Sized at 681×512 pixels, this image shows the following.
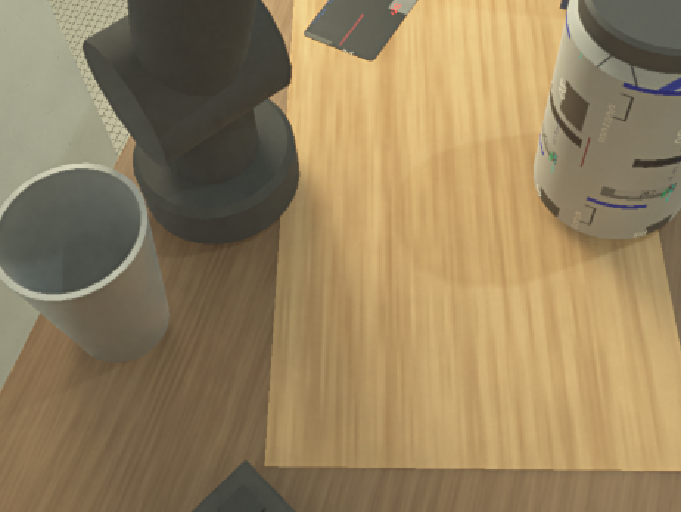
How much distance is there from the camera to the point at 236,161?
0.482 metres

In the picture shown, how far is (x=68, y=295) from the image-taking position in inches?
15.43

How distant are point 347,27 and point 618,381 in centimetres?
28.8

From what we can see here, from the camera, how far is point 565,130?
1.463ft

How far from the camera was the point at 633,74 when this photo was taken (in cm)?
38.9

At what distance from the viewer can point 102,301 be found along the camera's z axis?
1.328 feet

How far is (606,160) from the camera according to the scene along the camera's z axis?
438mm

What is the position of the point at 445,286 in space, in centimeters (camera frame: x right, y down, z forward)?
(5.8, 1.7, 49.0)

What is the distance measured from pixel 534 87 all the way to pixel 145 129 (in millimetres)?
254

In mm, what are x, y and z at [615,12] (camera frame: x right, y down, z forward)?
(117, -104, 385)

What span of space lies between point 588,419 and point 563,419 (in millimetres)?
12

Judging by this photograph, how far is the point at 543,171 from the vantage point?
0.492m

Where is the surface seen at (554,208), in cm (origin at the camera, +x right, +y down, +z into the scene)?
(11.8, -2.6, 49.7)

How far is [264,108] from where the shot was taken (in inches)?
20.32

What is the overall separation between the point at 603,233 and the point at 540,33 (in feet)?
0.525

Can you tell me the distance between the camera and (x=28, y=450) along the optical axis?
45.6 centimetres

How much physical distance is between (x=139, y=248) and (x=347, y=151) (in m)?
0.179
